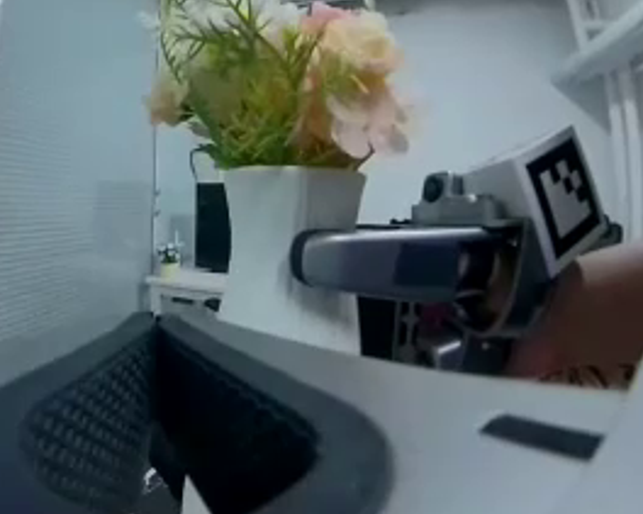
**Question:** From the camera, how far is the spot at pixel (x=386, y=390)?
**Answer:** 0.1m

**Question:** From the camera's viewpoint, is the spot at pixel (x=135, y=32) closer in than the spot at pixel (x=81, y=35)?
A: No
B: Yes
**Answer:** A: No

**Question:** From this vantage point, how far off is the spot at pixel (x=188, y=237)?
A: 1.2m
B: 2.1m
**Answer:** B: 2.1m

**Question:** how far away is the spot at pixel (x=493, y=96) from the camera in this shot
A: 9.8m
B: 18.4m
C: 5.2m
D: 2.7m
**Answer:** D: 2.7m

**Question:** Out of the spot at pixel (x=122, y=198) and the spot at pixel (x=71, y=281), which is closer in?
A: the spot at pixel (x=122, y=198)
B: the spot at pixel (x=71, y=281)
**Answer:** B: the spot at pixel (x=71, y=281)

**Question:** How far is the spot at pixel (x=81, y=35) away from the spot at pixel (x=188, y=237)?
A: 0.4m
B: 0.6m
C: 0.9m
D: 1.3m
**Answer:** D: 1.3m

